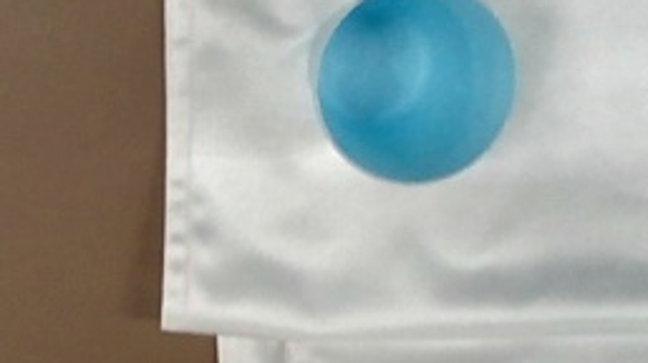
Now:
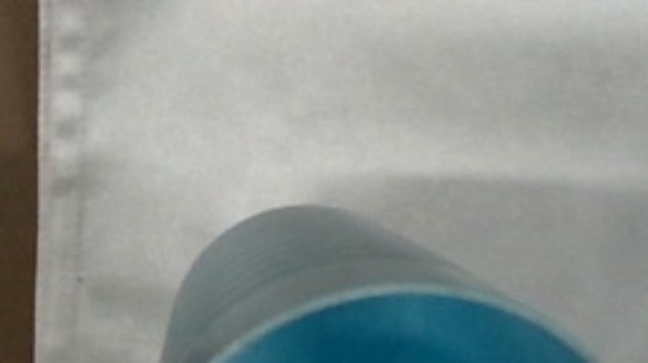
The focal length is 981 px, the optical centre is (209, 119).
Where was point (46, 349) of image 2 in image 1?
[174, 37]
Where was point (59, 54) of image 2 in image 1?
out of view
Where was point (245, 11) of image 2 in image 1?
out of view
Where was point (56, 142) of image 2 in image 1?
out of view
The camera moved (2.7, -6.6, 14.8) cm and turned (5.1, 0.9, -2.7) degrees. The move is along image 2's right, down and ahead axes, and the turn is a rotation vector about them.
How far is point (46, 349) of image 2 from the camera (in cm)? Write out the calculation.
Match in image 1: (174, 37)
Lens distortion: small
Corrected for the turn = (174, 37) rotated by (-5.1, -0.9, 2.7) degrees = (161, 123)
Shift in y = 123 - 349 = -226 px
Pixels from centre = 123 - 119 = 4 px
Depth = (focal length · move down - pixels from centre · move ahead) / shift = (981 · (-6.6) - 4 · 14.8) / (-226) = (-6474.6 - 59.2) / (-226) = -6533.8 / (-226) = 28.9 cm
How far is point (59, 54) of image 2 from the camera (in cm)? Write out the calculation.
Match in image 1: out of view, so can't triangulate
Depth ≈ 27.7 cm
